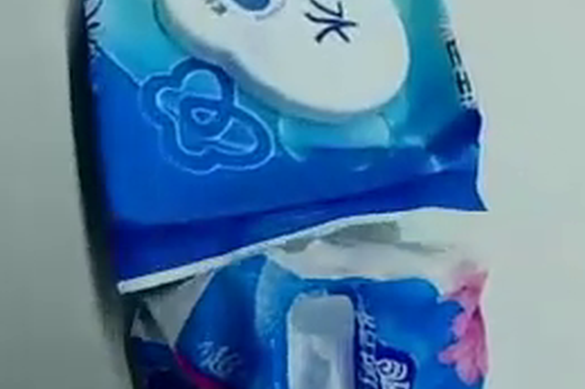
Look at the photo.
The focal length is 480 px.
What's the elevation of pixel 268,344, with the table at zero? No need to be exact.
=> 0.07 meters
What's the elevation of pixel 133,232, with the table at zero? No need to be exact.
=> 0.04 meters
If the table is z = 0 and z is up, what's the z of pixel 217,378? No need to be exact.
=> 0.06 meters
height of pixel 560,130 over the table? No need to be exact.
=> 0.00 meters
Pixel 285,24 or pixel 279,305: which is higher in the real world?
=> pixel 279,305
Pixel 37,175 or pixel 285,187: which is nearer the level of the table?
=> pixel 37,175
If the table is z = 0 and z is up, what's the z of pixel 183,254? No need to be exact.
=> 0.04 meters
